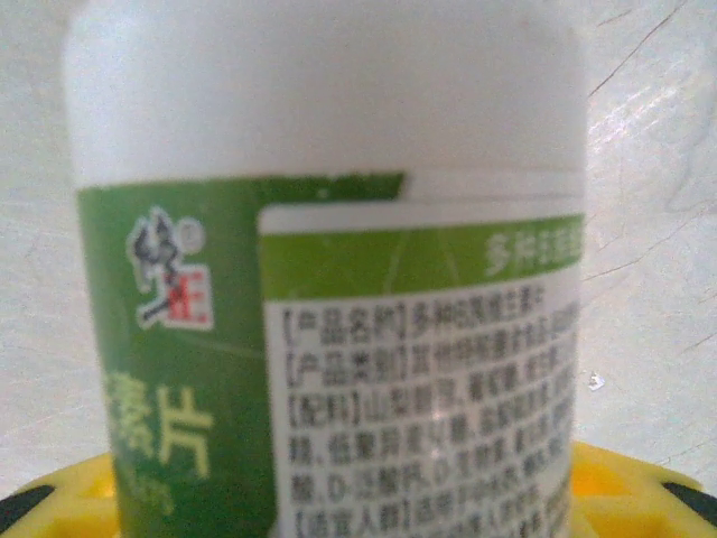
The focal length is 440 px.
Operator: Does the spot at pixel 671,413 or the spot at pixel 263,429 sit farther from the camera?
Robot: The spot at pixel 671,413.
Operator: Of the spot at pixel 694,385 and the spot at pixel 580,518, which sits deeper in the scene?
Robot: The spot at pixel 694,385.
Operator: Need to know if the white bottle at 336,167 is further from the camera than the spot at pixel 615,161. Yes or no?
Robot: No.
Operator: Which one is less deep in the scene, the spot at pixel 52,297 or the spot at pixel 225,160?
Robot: The spot at pixel 225,160.
